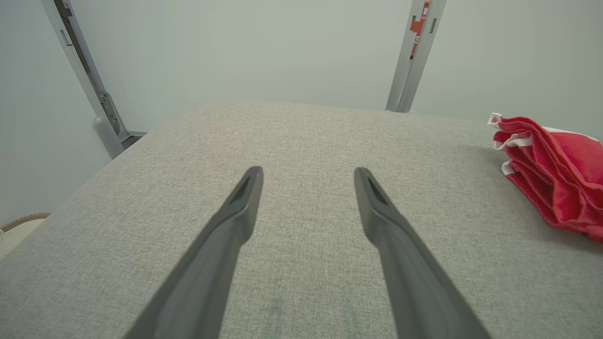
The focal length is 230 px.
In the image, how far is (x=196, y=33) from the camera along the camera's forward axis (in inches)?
25.95

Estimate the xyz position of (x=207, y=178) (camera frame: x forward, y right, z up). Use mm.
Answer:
(258, -105, -19)

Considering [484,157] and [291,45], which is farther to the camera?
[291,45]

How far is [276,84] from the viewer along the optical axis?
2.373 feet

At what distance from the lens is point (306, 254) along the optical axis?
18.7cm

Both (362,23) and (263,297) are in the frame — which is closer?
(263,297)

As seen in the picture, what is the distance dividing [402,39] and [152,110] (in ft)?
2.809

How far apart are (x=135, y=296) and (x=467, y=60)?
0.830 meters

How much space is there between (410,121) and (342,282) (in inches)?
11.89

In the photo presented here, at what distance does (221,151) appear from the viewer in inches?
11.71

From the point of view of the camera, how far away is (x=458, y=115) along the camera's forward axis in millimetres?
714

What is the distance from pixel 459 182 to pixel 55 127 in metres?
0.809

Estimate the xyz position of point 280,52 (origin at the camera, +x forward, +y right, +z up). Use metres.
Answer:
(0.668, -0.061, 0.318)

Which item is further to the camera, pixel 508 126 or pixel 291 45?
pixel 291 45

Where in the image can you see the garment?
(561, 183)

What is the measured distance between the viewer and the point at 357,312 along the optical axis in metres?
0.156

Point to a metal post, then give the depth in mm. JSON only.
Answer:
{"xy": [414, 52], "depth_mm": 635}

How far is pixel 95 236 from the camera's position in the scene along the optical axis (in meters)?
0.201

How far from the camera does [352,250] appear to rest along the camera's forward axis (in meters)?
0.190
